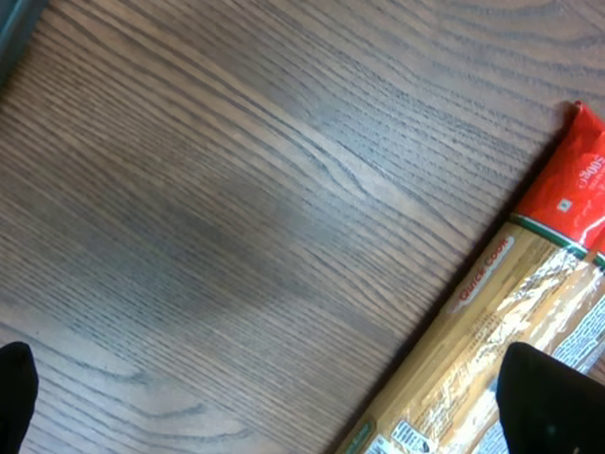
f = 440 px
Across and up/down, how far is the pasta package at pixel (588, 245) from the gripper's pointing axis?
It's 164mm to the right and 38mm down.

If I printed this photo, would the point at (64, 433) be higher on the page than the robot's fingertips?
No.

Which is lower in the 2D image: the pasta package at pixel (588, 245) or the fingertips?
In the 2D image, the fingertips appear lower than the pasta package at pixel (588, 245).

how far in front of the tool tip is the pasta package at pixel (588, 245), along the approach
118mm along the approach axis.

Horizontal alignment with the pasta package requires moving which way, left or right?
Looks like right.

